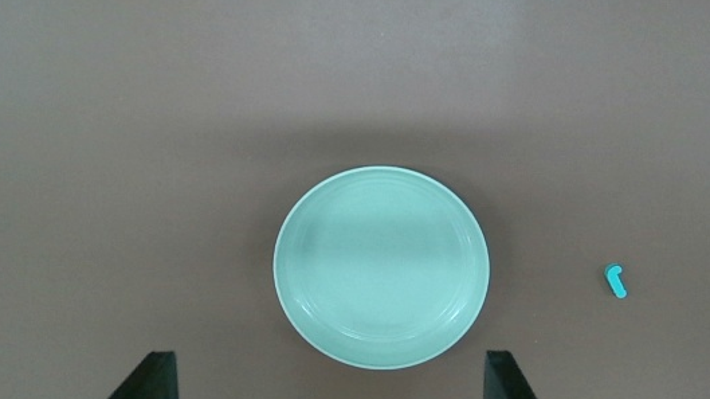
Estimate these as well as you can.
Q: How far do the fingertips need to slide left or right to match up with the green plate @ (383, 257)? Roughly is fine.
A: 3 centimetres to the right
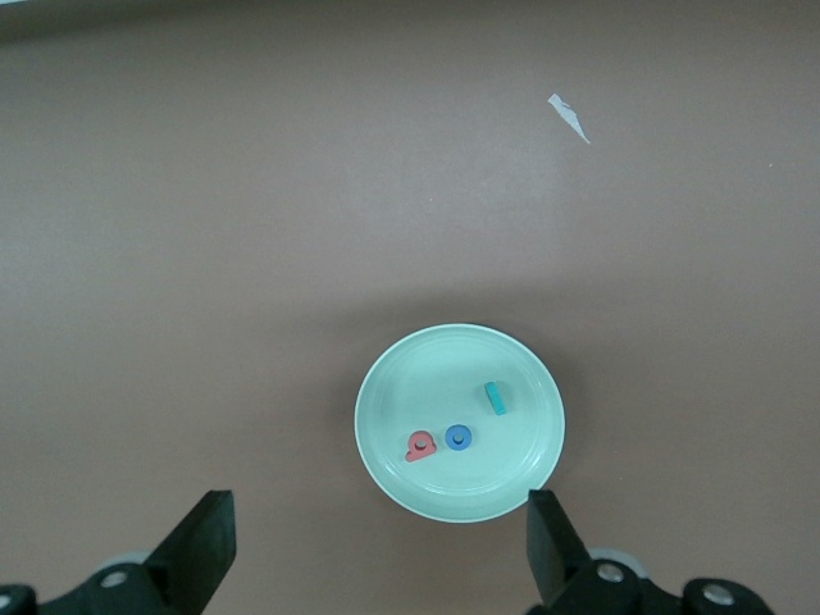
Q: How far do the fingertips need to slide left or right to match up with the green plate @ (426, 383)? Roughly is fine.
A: 2 centimetres to the right
